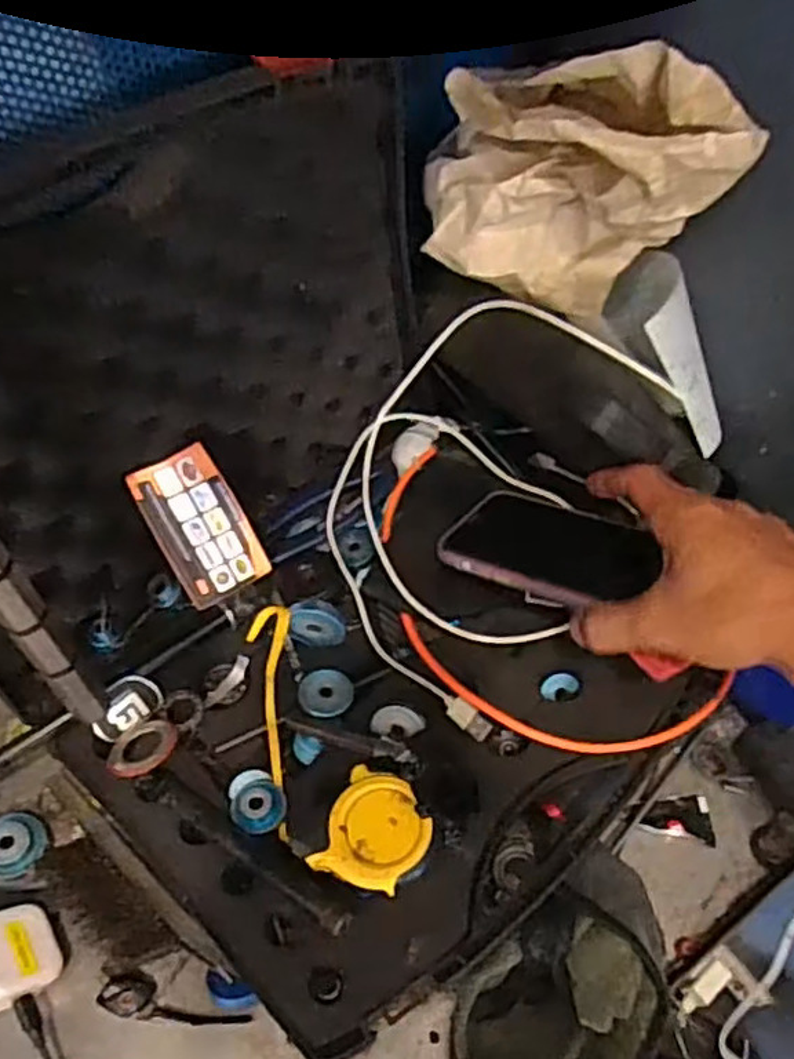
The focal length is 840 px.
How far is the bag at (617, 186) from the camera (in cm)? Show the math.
Opposite edges: (426, 164), (756, 164)
Actual size: about 17.2 cm
Size in the image = 756 - 426 = 330 px
Depth = focal length * actual size / size in the image = 840 * 17.2 / 330 = 43.8 cm
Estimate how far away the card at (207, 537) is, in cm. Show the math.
Opposite edges: (163, 459), (238, 592)
Actual size: about 9.0 cm
Size in the image = sqrt((238 - 163)^2 + (592 - 459)^2) = 153 px
Depth = focal length * actual size / size in the image = 840 * 9.0 / 153 = 49.4 cm
